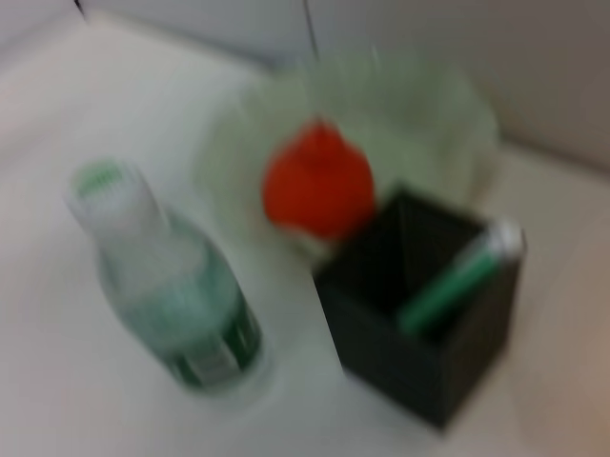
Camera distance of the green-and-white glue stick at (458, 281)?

about 11 in

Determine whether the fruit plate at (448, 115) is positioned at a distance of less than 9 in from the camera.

no

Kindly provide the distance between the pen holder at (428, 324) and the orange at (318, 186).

about 5 in

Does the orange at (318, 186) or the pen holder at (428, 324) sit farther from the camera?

the orange

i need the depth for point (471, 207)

about 16 in

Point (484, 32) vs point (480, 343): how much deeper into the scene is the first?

about 5 in

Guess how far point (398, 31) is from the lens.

about 18 in

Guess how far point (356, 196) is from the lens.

about 15 in

